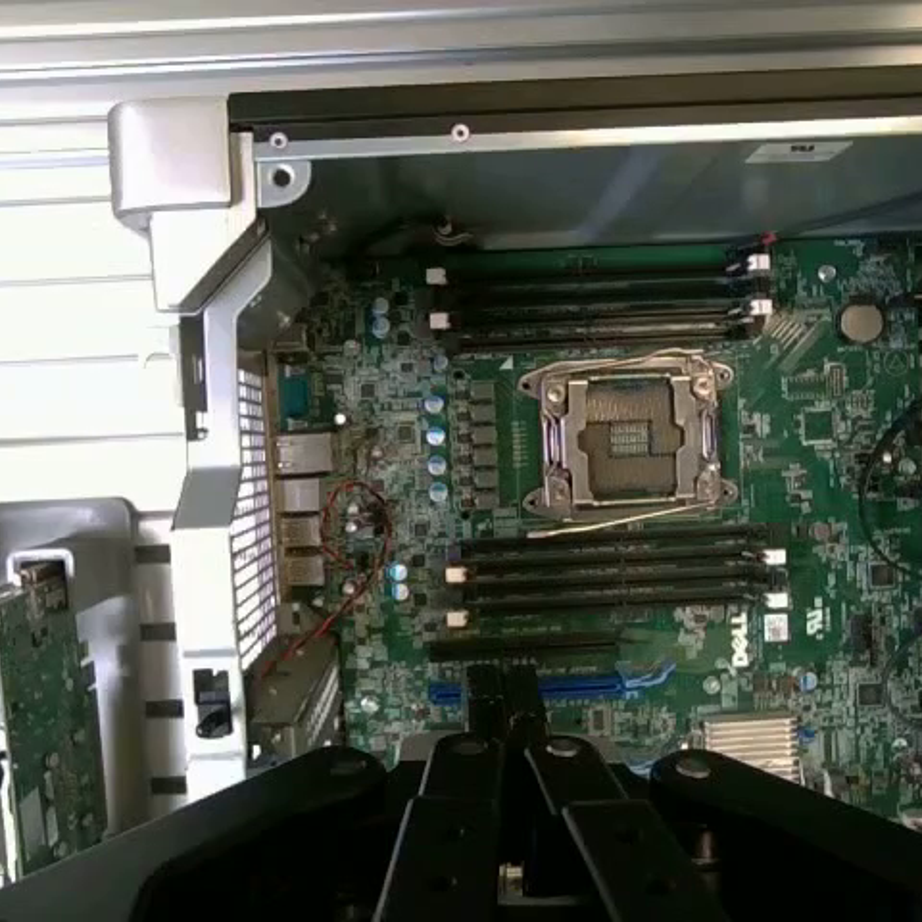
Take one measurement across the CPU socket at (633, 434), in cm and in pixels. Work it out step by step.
True size ~ 8.2 cm
Edges: (545, 439), (717, 431)
Size in the image = sqrt((717 - 545)**2 + (439 - 431)**2) = 172 px
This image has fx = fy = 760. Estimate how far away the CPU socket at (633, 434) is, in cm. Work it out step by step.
Depth = focal length * true size / size in the image = 760 * 8.2 / 172 = 36.2 cm
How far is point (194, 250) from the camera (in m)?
0.211
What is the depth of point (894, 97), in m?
0.207
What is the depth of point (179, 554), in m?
0.209
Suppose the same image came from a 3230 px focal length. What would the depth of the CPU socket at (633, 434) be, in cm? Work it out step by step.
Depth = focal length * true size / size in the image = 3230 * 8.2 / 172 = 154.0 cm
